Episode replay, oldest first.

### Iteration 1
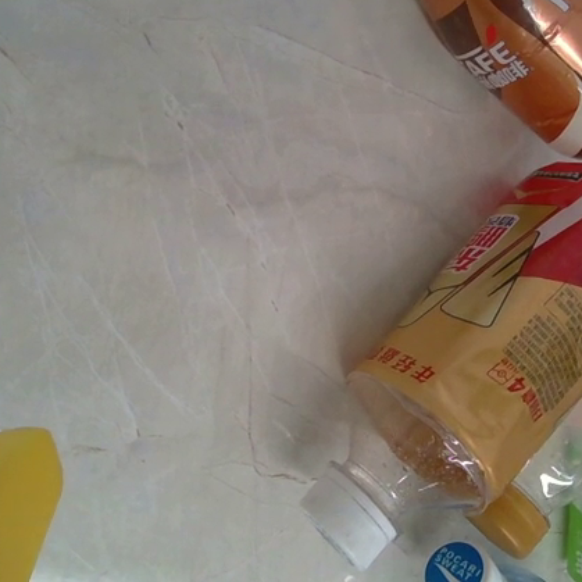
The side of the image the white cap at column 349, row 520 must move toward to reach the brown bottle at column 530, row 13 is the right.
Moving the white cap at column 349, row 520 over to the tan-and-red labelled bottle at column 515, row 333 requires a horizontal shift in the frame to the right.

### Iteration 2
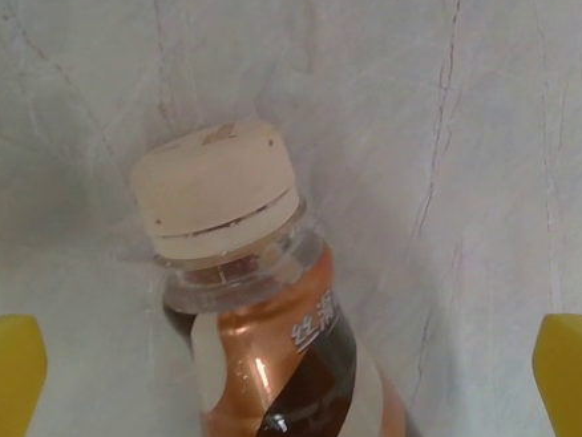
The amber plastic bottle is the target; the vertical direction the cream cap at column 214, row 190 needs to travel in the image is down.
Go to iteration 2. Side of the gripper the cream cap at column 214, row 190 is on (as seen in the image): left
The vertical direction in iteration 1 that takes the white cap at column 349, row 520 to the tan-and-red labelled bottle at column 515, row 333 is up.
